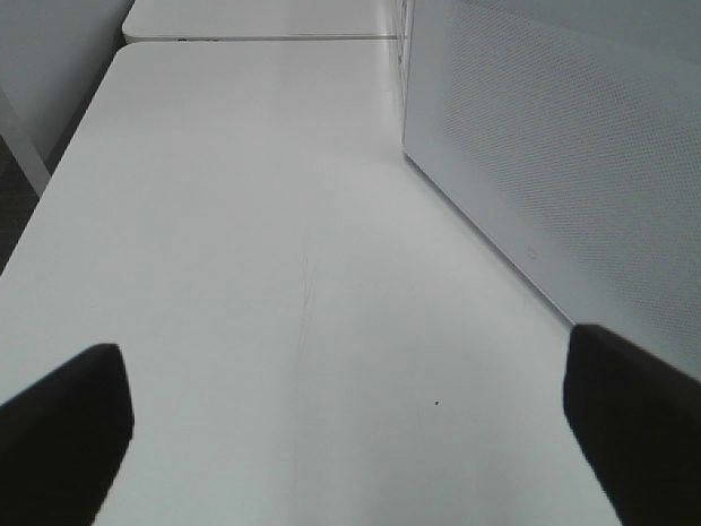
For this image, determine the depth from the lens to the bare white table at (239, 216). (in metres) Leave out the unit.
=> 0.502
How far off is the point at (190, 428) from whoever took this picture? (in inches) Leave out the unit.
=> 14.9
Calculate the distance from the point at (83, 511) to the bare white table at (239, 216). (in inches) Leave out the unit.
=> 16.2
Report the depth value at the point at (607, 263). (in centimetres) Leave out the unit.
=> 35.5
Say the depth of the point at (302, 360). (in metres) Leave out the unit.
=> 0.408
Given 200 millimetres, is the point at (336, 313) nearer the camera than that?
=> Nope.
